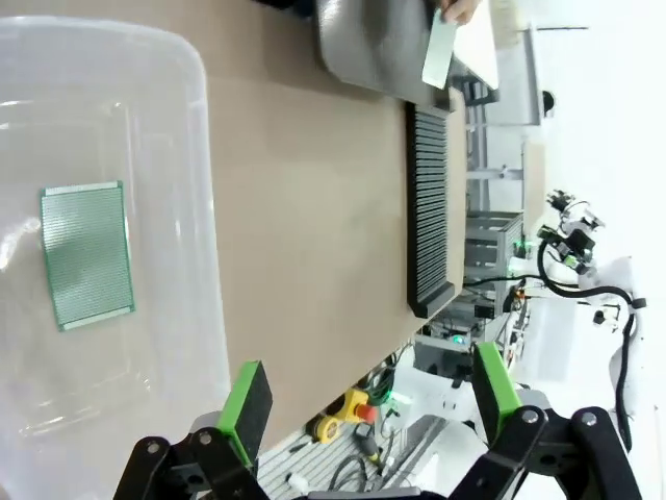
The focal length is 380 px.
Q1. Between the boxed PCB at x=87, y=254 and point x=433, y=243, how much farther out is the latter? Roughly is fine.
A1. Approximately 0.5 m

Q2. what is distance between point x=433, y=243 and the boxed PCB at x=87, y=254
Roughly is fine.
A2. Approximately 0.7 m

Q3. Hey, which is nearer the camera, point x=624, y=160 or point x=530, y=160?
A3. Point x=530, y=160

Q4. Looking at this photo, is point x=530, y=91 farther from the camera than point x=614, y=315?
A4. Yep

